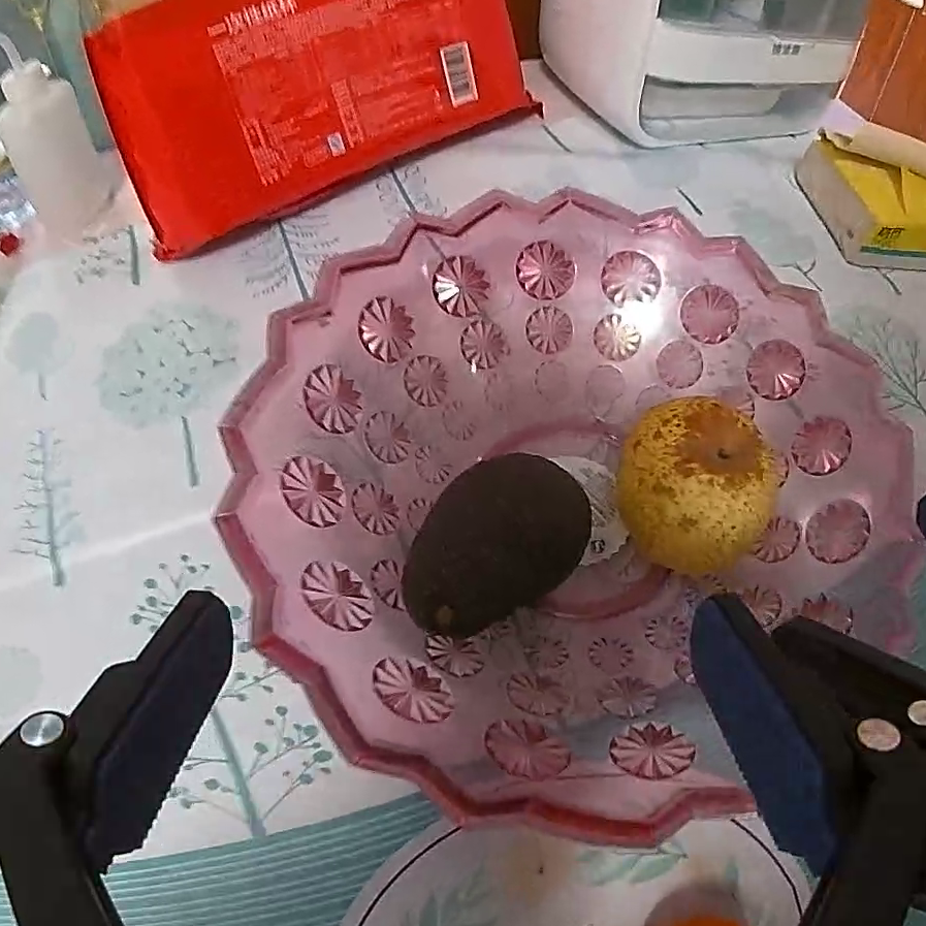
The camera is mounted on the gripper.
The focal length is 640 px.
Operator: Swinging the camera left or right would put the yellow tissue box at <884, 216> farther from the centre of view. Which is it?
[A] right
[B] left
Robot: [B] left
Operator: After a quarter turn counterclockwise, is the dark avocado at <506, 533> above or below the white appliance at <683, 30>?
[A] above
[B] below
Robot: [B] below
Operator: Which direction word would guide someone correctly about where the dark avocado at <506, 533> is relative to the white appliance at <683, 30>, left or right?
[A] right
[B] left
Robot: [B] left
